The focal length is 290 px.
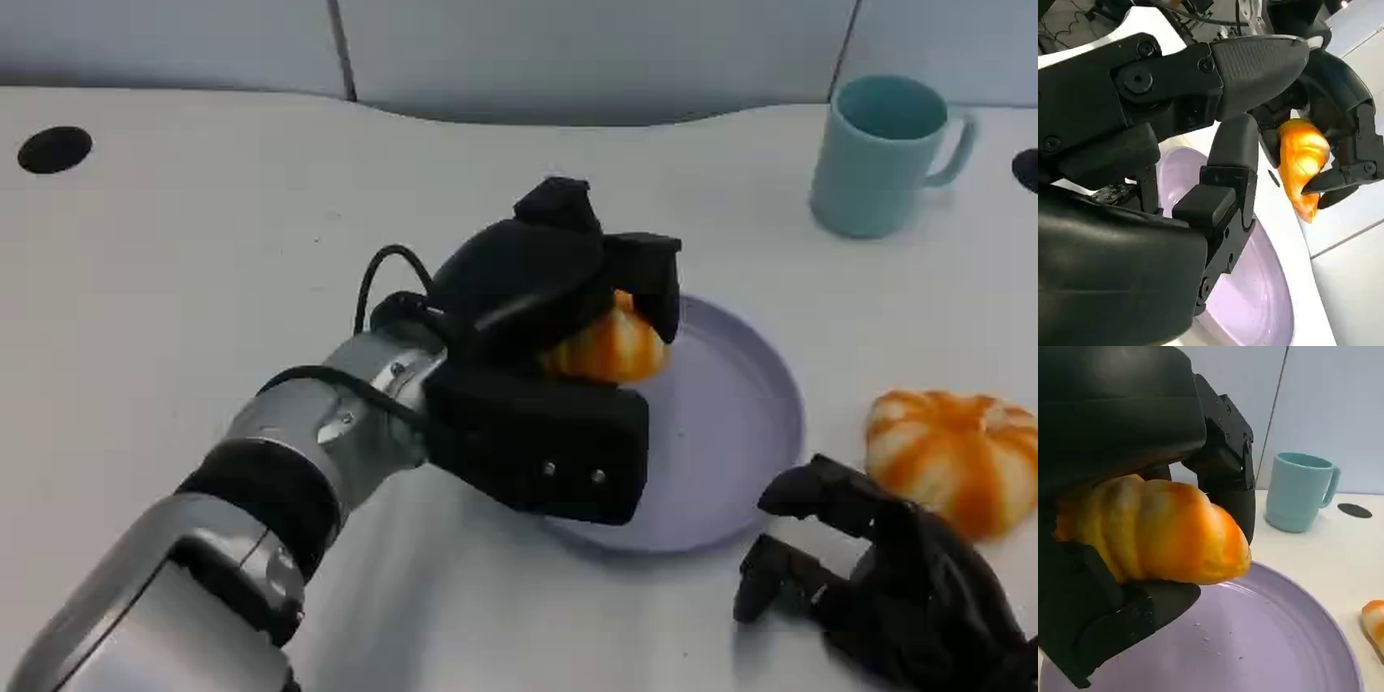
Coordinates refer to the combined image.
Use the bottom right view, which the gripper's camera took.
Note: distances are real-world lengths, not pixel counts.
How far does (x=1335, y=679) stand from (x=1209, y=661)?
8.8cm

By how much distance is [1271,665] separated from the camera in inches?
8.11

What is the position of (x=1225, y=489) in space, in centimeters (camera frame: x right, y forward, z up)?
(0.8, 14.6, 1.5)

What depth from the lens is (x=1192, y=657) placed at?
0.671ft

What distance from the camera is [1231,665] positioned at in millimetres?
203

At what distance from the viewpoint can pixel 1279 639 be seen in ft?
0.745

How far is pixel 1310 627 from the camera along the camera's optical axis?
230 mm

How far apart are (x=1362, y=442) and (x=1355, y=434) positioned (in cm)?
2.6

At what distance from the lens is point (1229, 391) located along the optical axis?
41.4cm

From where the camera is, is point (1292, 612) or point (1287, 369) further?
point (1287, 369)

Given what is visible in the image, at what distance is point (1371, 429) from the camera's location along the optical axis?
0.490 meters

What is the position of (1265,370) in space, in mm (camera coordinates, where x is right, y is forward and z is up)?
(78, 404, 213)

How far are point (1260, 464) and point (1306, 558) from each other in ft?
0.679

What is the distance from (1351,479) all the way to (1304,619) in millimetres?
403

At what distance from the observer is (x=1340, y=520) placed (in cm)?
45.6

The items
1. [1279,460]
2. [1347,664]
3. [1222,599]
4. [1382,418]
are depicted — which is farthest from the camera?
[1382,418]

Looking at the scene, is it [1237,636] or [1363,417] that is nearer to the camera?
[1237,636]
